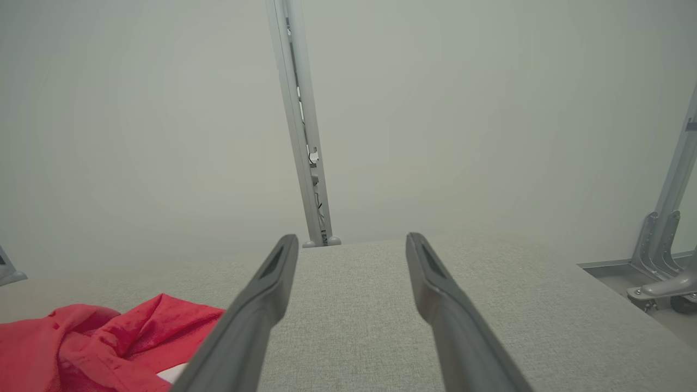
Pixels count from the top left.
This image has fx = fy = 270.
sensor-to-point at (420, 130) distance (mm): 673
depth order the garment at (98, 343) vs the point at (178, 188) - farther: point at (178, 188)
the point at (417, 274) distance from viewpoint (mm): 89
